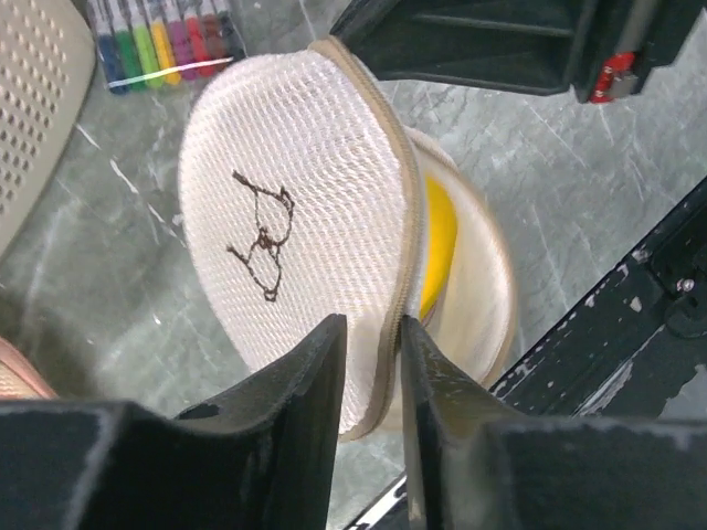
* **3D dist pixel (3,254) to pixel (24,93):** 11.6 cm
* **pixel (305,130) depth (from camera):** 15.9 cm
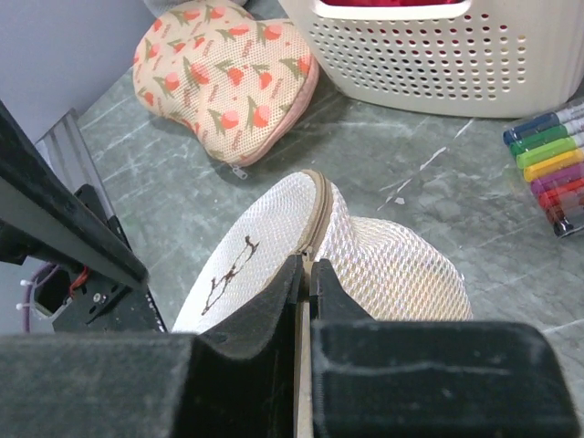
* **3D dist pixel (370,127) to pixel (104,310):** 35.1 cm
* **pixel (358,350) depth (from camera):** 3.3 cm
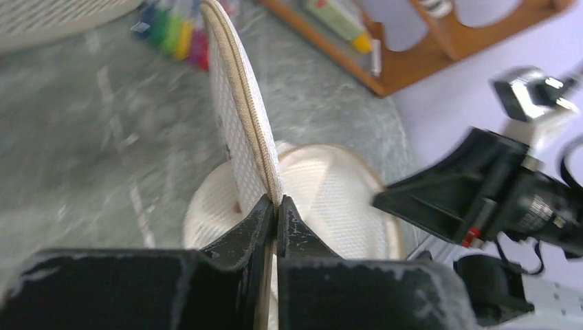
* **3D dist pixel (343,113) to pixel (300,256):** 44.5 cm
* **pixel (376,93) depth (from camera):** 61.2 cm
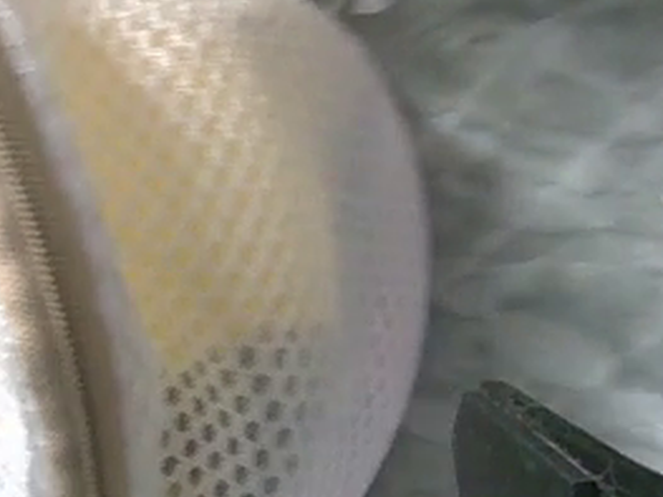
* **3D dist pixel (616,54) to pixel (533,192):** 3.1 cm
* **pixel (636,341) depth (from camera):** 21.5 cm
